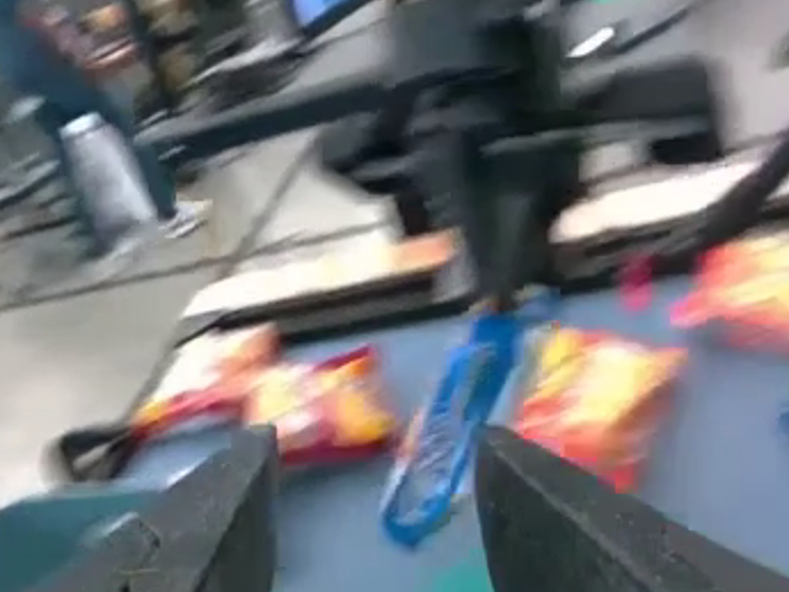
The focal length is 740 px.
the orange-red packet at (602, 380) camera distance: 18.8 inches.
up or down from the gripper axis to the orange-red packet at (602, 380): Down.
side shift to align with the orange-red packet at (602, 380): 7.0 inches right.
